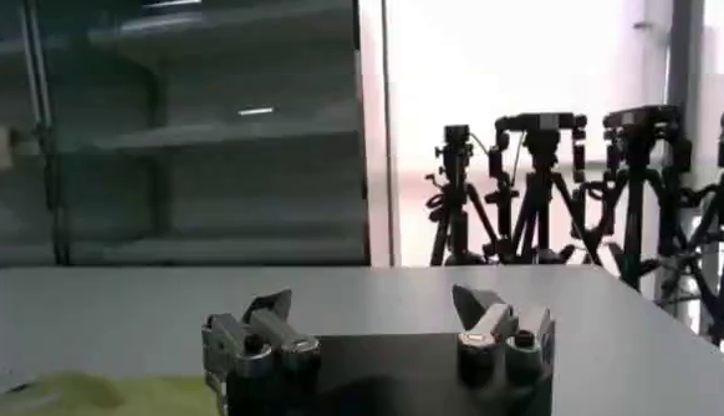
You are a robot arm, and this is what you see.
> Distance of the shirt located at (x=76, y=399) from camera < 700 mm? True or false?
True
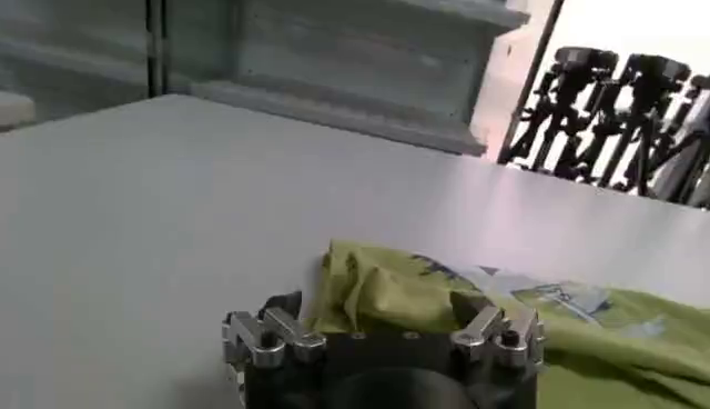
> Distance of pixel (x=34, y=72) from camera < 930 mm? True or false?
False
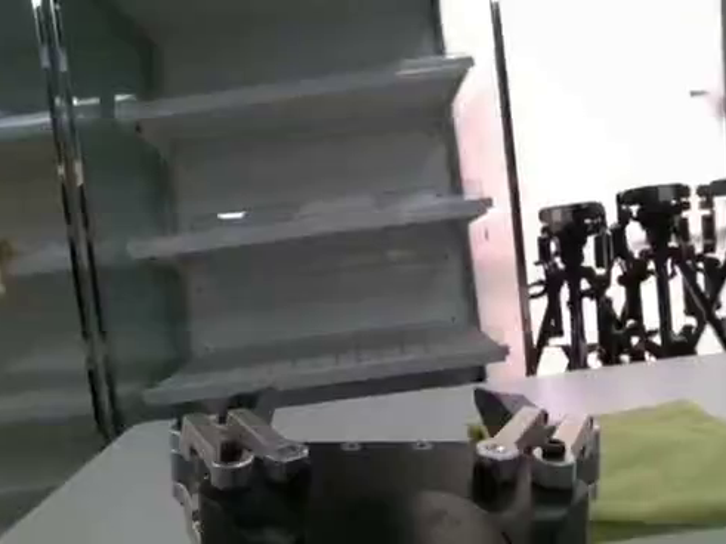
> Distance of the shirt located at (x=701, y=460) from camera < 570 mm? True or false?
True
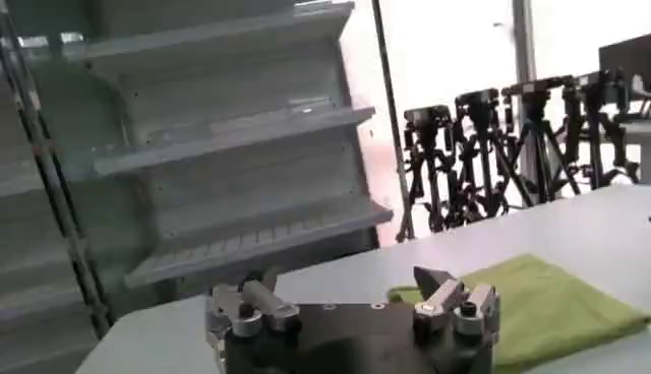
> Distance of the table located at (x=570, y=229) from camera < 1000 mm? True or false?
True
